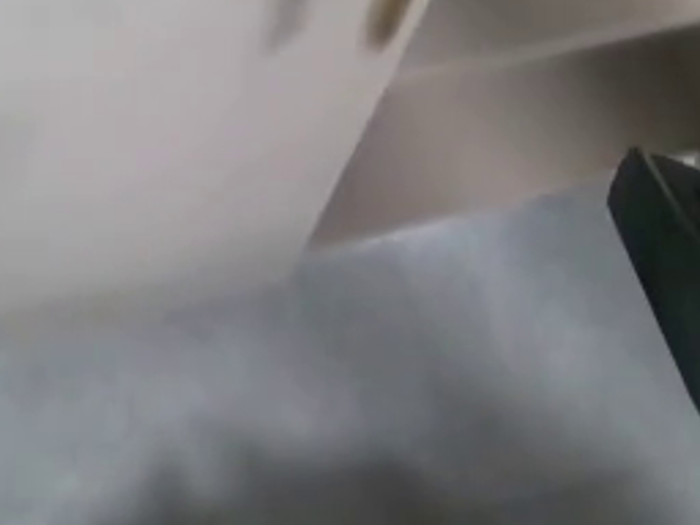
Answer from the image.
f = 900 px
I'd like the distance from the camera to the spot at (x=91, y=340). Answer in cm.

I'd say 79.2 cm.

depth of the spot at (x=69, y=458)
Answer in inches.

30.1 in from the camera.

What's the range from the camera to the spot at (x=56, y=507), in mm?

I'd say 754 mm.

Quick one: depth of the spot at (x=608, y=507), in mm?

865 mm, roughly.

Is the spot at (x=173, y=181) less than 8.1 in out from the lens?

no

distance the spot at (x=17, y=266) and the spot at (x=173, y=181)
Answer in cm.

~13.3 cm

